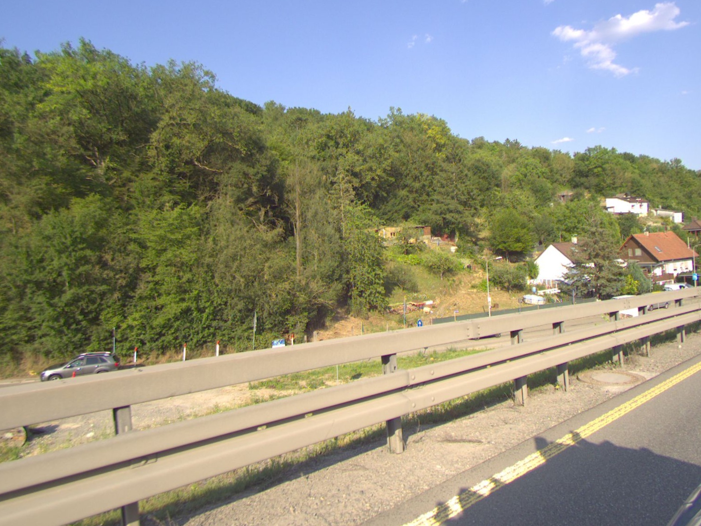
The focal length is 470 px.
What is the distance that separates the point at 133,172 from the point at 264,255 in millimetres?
24276

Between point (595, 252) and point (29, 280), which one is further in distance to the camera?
point (595, 252)

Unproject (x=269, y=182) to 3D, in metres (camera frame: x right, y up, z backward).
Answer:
(-10.56, 10.08, -60.09)

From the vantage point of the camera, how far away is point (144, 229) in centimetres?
3469

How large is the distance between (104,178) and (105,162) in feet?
6.76

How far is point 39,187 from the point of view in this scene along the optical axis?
122 ft

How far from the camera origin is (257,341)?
38.4 metres

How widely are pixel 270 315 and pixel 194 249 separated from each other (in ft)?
30.6

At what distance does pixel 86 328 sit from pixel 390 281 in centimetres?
3619

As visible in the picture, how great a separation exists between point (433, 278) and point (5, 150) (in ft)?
165

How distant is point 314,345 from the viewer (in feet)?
136

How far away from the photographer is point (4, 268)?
30.1 m

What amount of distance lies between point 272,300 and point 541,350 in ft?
71.0

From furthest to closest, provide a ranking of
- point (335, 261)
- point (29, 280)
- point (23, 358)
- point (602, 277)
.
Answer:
point (602, 277), point (335, 261), point (23, 358), point (29, 280)

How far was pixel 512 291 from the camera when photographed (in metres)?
66.2

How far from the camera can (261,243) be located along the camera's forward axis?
38134 millimetres

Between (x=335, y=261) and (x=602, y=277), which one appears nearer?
(x=335, y=261)

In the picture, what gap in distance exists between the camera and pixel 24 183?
34.9 metres

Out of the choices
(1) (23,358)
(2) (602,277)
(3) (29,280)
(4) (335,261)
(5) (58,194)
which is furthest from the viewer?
(2) (602,277)

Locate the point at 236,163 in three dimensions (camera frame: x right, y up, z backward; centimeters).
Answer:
(-1225, 1017, -4940)

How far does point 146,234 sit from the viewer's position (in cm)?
3627

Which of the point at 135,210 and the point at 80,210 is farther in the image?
the point at 135,210

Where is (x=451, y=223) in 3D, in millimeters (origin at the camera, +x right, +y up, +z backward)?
(16530, 6220, -76549)
